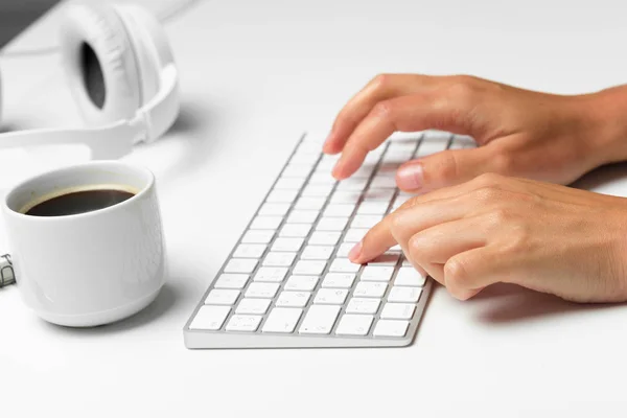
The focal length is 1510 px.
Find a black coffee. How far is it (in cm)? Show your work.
Pixel: (78, 203)
Edge pixels: (26, 211), (132, 193)
Size in the image = √((132 − 26)² + (211 − 193)²) = 108 px
True size ≈ 5.7 cm
Depth = focal length × true size / size in the image = 1510 × 5.7 / 108 = 79.7 cm
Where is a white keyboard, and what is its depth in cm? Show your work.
Pixel: (315, 261)
Edge pixels: (189, 347), (457, 136)
Size in the image = √((457 − 189)² + (347 − 136)²) = 341 px
True size ≈ 18.5 cm
Depth = focal length × true size / size in the image = 1510 × 18.5 / 341 = 81.9 cm
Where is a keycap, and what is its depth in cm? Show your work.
Pixel: (320, 319)
Edge pixels: (299, 331), (339, 307)
Size in the image = √((339 − 299)² + (331 − 307)²) = 47 px
True size ≈ 2.4 cm
Depth = focal length × true size / size in the image = 1510 × 2.4 / 47 = 77.1 cm
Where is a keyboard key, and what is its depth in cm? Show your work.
Pixel: (210, 318)
Edge pixels: (189, 325), (230, 309)
Size in the image = √((230 − 189)² + (325 − 309)²) = 44 px
True size ≈ 2.3 cm
Depth = focal length × true size / size in the image = 1510 × 2.3 / 44 = 78.9 cm
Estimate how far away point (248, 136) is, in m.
1.056
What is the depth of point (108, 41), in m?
1.035
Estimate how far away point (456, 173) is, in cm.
90.4
